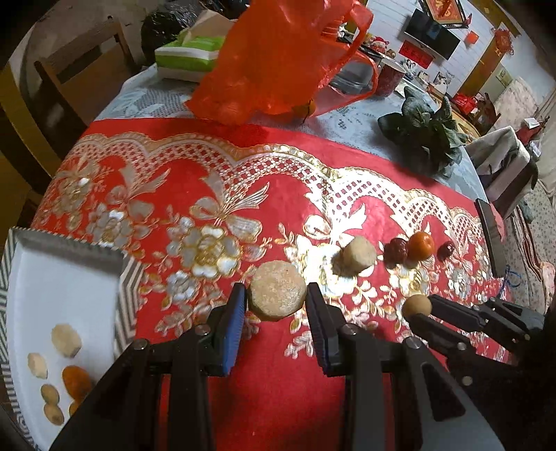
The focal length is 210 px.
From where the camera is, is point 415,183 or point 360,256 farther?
point 415,183

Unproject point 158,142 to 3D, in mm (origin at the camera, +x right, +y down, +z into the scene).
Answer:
(-142, -111, 213)

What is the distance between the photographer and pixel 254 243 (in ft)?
0.606

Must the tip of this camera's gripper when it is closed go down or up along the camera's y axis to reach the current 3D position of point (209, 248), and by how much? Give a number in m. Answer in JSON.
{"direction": "up", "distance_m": 0.022}

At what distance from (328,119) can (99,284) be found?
1.180 ft

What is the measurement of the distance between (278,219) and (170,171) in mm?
126

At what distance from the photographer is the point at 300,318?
16.5 centimetres

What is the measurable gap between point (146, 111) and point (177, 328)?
11.97 inches

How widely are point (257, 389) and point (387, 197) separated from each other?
24.7cm

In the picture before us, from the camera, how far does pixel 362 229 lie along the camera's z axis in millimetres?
209

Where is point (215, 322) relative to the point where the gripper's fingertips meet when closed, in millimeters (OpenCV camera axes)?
(-26, 4, -45)

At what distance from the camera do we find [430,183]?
26.8cm

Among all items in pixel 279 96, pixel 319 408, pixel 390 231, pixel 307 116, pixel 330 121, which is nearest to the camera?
pixel 319 408

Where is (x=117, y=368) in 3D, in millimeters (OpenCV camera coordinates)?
(-57, 49, 49)

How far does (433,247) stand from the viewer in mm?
188

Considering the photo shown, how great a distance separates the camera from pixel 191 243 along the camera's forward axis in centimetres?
17.5

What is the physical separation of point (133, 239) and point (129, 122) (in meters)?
0.194

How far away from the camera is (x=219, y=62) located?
0.615 feet

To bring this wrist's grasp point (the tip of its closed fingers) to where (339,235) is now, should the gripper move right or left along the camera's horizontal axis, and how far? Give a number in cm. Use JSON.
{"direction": "right", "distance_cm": 6.2}

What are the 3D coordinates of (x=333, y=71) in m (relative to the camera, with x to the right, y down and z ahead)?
(0.055, -0.153, 0.154)

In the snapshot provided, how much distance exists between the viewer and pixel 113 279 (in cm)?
14.7

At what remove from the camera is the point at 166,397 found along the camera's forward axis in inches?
4.62

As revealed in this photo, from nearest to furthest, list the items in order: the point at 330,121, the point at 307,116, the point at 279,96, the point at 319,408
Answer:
the point at 319,408, the point at 279,96, the point at 307,116, the point at 330,121

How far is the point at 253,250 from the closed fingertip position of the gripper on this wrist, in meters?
0.058

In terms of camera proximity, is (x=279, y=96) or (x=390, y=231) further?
(x=390, y=231)

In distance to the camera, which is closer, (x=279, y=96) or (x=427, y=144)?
(x=279, y=96)

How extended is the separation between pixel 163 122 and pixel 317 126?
0.705ft
